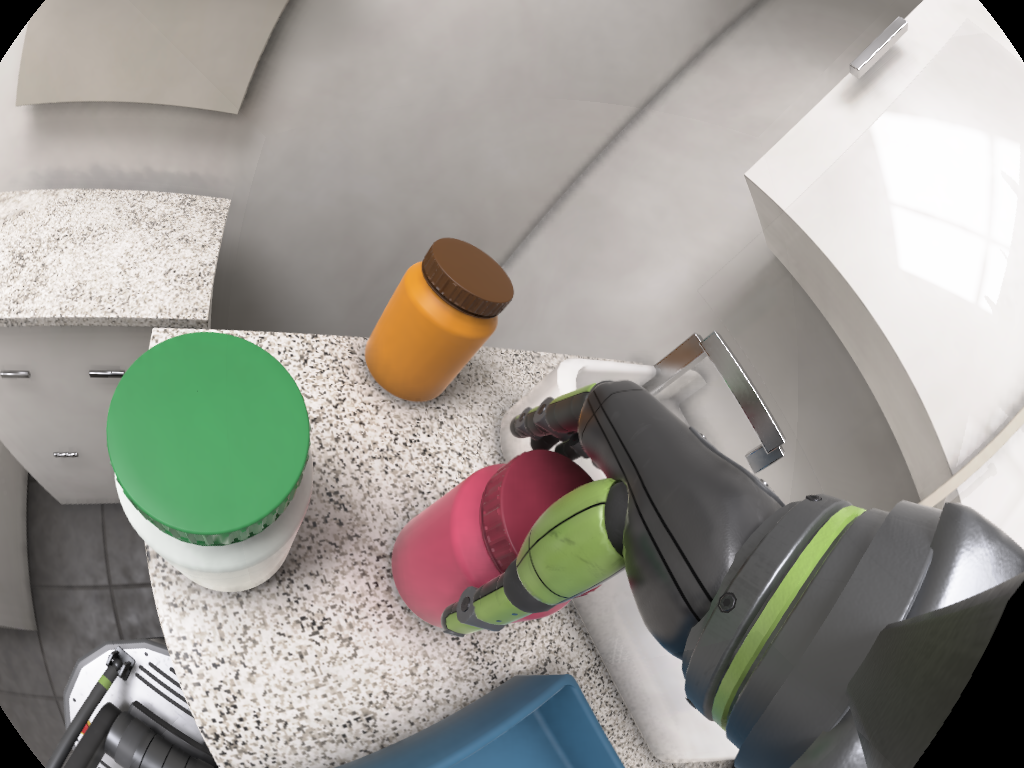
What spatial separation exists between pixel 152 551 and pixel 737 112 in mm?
1131

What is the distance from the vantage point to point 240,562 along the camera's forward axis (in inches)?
3.86

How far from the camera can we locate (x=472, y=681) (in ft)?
0.66

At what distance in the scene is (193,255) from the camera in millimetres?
377

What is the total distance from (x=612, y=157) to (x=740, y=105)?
376 millimetres

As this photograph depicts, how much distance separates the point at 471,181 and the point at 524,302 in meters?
0.38

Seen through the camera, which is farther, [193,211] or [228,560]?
[193,211]

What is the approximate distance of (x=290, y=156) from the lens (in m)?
0.52

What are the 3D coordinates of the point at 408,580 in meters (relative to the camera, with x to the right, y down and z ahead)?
(-0.065, 0.123, 0.200)

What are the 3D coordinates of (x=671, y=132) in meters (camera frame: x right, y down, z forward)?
(0.395, -0.623, 0.693)

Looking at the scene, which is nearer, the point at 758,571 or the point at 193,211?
the point at 758,571

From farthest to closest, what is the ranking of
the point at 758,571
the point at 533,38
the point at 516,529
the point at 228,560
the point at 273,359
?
the point at 533,38
the point at 516,529
the point at 273,359
the point at 228,560
the point at 758,571

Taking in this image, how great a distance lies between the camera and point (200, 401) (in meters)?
0.10

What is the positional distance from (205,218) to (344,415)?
20.26 inches

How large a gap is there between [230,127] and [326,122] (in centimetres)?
19.1

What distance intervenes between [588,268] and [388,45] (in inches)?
27.35

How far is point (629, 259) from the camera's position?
805mm

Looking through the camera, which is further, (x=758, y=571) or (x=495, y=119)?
(x=495, y=119)

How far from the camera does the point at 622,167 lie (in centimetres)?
79.9

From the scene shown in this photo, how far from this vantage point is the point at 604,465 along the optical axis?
11.0cm

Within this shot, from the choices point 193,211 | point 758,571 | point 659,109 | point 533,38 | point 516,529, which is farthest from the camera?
point 659,109

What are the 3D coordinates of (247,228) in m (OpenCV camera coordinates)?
(-0.578, -0.340, 0.599)

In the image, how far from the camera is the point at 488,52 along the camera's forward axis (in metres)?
0.50
